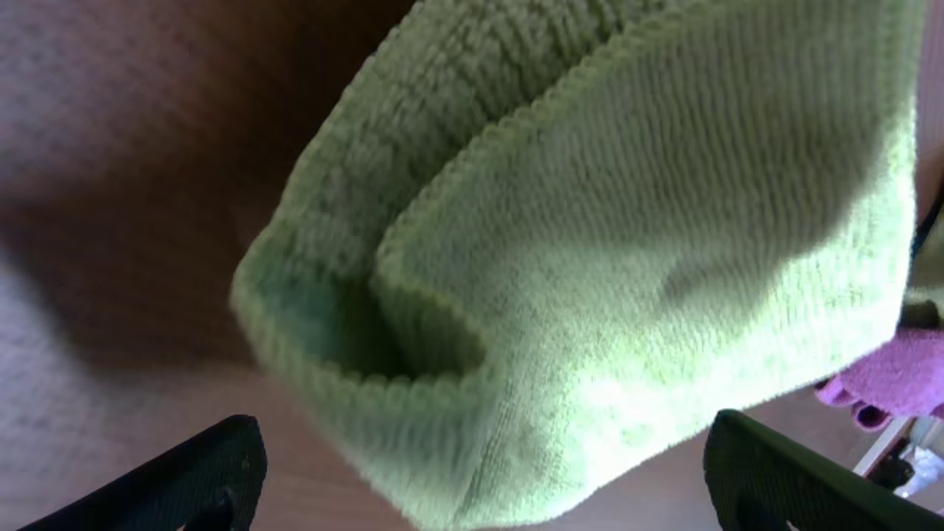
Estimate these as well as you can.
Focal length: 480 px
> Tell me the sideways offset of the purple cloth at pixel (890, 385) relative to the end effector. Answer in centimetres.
Right: 31.2 centimeters
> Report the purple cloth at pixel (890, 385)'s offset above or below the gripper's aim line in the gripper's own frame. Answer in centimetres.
Down: 16.5 centimeters
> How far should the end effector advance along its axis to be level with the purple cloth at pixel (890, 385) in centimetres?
21.0 centimeters
